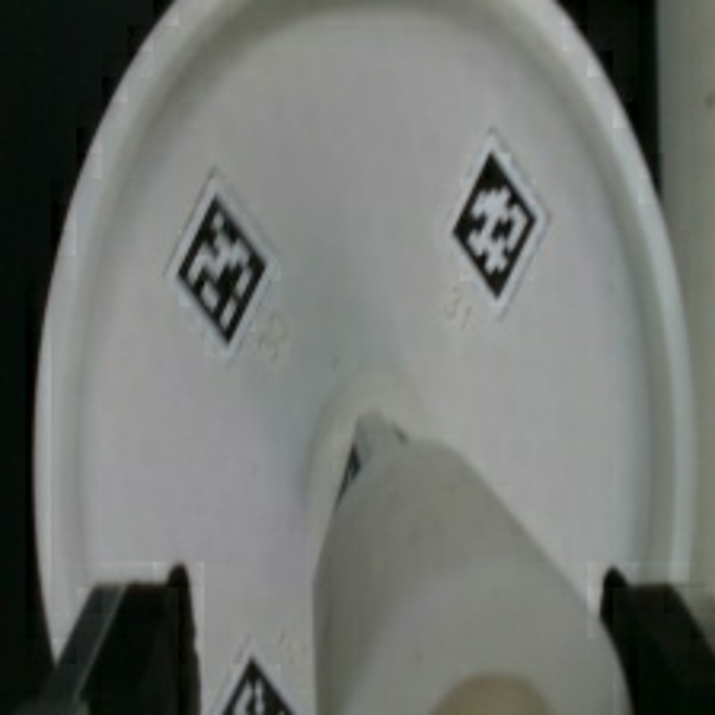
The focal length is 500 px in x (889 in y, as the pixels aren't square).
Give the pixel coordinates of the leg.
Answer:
(464, 576)

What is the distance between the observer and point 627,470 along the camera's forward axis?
0.169 m

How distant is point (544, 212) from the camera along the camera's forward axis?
16.4 centimetres

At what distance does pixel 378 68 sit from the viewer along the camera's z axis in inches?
6.24

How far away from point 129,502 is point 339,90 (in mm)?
100

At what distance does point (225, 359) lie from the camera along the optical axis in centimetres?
16.1

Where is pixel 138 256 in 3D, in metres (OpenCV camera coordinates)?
(-0.069, -0.017, 0.157)

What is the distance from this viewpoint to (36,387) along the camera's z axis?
0.163 m

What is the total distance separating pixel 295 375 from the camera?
16.3 centimetres

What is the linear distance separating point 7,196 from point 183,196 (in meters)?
0.056

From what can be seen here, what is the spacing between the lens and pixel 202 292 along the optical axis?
159 millimetres

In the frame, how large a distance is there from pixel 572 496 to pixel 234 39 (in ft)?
0.451

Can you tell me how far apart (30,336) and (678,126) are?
0.211 metres

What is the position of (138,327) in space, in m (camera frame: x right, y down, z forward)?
(-0.070, -0.004, 0.159)

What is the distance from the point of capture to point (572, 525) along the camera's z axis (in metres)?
0.171

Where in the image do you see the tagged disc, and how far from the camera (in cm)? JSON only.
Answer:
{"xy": [352, 256], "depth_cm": 16.2}
